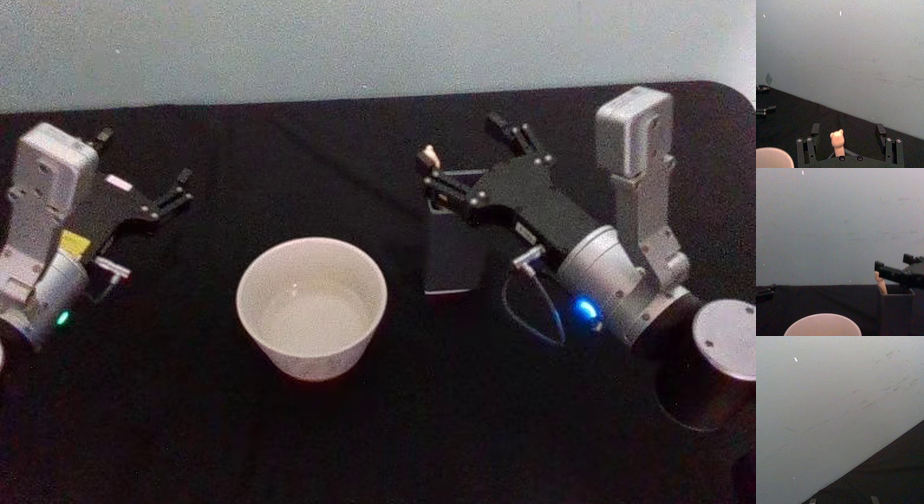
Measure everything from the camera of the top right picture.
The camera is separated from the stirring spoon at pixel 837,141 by 19.0cm.
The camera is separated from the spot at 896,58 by 39.6cm.
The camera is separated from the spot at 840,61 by 50.3cm.
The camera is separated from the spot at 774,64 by 72.5cm.
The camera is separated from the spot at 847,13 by 43.8cm.
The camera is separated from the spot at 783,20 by 60.2cm.
